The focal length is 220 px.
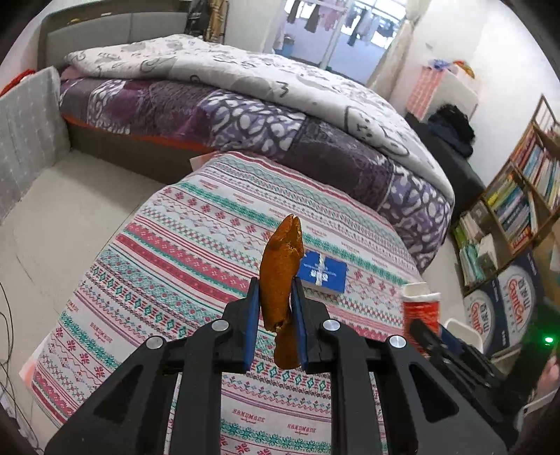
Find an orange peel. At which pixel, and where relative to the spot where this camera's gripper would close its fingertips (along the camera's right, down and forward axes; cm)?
(282, 277), offset (0.3, -1.2, -2.3)

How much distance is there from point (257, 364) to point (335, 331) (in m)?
0.208

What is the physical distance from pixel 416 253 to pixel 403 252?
0.133 m

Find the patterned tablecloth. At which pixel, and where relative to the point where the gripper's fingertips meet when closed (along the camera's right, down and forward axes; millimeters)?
(168, 252), offset (-157, -5, 156)

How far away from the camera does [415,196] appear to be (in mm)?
473

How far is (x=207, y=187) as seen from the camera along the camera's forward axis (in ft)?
1.231

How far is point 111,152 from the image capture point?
65.0 centimetres

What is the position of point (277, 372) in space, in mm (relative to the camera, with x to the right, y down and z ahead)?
(1, 176, 228)

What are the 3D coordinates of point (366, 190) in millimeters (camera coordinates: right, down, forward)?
(221, -101, 486)

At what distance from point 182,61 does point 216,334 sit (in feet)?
2.569

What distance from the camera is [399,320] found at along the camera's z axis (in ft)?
1.033

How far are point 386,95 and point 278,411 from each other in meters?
2.542

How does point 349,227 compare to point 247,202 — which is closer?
point 247,202

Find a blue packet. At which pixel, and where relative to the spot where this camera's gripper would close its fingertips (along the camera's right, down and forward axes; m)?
[324, 275], offset (0.073, 0.030, 0.183)

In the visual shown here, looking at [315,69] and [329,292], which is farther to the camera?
[315,69]

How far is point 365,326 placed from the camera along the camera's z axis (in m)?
0.296

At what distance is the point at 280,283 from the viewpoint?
0.107 m

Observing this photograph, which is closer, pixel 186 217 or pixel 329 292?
pixel 329 292

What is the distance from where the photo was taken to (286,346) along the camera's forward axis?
4.20 inches

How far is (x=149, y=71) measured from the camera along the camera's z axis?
492mm
